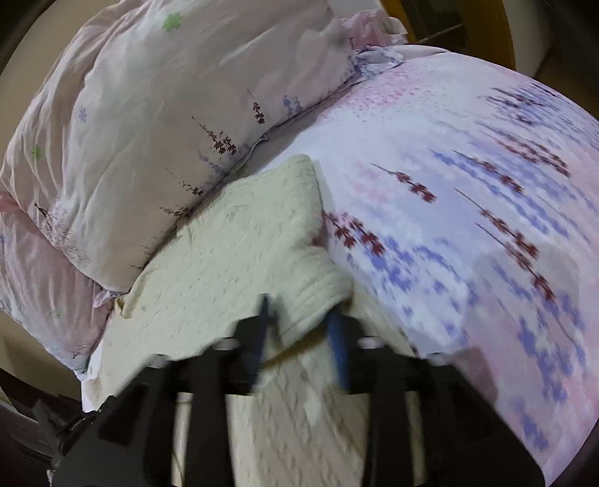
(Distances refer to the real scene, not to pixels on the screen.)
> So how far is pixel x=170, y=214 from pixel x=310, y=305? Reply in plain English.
Straight line: 22.8 cm.
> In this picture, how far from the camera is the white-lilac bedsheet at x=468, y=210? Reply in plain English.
Estimated at 11.0 cm.
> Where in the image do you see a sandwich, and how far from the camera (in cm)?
I don't see any sandwich in this image.
